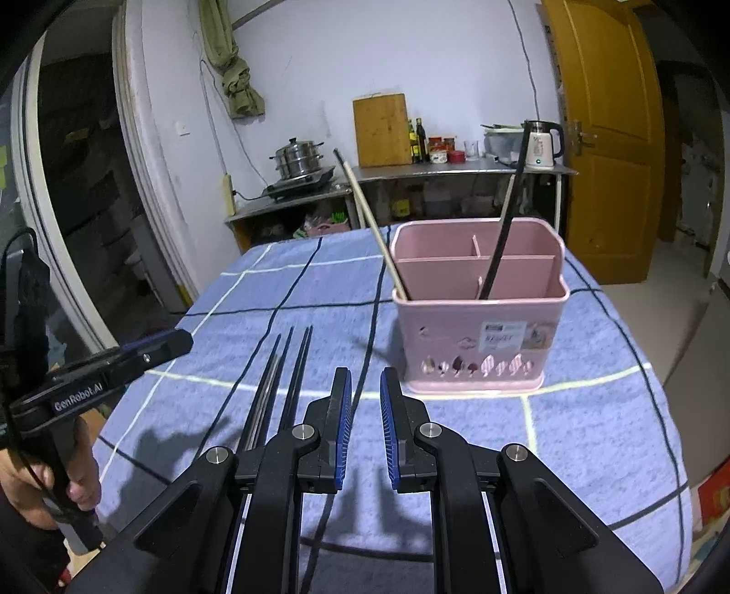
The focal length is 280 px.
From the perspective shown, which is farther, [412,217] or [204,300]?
[412,217]

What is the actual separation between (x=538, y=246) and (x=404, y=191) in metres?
1.398

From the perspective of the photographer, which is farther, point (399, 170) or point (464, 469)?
point (399, 170)

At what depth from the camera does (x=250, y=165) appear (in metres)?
1.539

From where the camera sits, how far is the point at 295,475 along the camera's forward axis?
0.062 m

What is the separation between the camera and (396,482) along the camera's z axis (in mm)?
67

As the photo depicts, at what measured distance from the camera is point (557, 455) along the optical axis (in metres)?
0.172

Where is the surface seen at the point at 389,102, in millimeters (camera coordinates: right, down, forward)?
(151, -1147, 1268)

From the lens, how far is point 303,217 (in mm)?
1491

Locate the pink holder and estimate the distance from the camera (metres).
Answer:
(479, 315), 0.201 metres

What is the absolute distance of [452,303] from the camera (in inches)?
7.94

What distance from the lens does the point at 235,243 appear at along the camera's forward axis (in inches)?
57.99

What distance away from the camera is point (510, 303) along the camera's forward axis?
0.187 meters

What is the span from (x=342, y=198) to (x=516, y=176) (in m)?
1.270

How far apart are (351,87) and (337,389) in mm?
1765

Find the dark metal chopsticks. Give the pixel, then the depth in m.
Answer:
[275,386], 0.314 m

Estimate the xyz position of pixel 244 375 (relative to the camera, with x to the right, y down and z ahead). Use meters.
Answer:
(-0.154, 0.089, 0.337)

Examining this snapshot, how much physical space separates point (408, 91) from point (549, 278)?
1.585 meters
